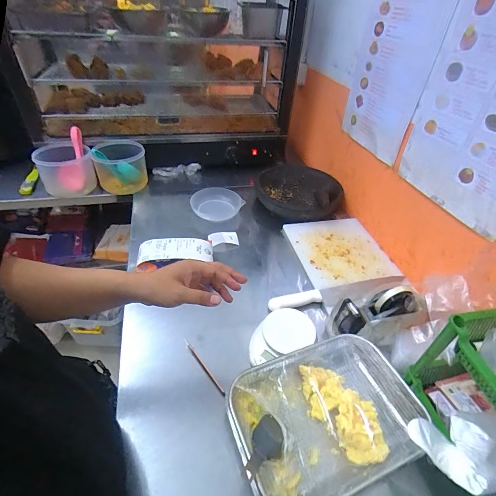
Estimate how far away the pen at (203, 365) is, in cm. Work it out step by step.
Edge pixels: (185, 342), (225, 396)
Actual size parallel to the image plane ~ 13.2 cm
Apparent size = sqrt((225 - 185)**2 + (396 - 342)**2) = 67 px
Focal length ~ 310 px
Distance from the camera = focal length * actual size / apparent size = 310 * 13.2 / 67 = 61.1 cm
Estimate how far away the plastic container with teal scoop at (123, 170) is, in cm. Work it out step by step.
Edge pixels: (93, 165), (146, 166)
Actual size parallel to the image plane ~ 18.5 cm
Apparent size = sqrt((146 - 93)**2 + (166 - 165)**2) = 53 px
Distance from the camera = focal length * actual size / apparent size = 310 * 18.5 / 53 = 108.2 cm
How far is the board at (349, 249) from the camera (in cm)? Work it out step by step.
Edge pixels: (283, 227), (402, 275)
Actual size parallel to the image plane ~ 36.8 cm
Apparent size = sqrt((402 - 283)**2 + (275 - 227)**2) = 128 px
Distance from the camera = focal length * actual size / apparent size = 310 * 36.8 / 128 = 89.1 cm
